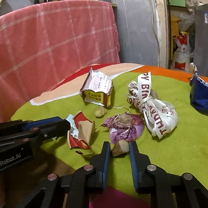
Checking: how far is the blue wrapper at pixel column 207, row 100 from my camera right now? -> 117 mm
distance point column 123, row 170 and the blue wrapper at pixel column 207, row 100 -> 141 mm
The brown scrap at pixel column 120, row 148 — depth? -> 111 mm
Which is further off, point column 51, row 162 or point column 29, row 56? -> point column 29, row 56
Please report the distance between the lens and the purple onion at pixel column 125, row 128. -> 139 mm
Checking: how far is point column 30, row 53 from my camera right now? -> 233 mm
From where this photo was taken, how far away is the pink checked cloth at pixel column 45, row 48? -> 263 mm
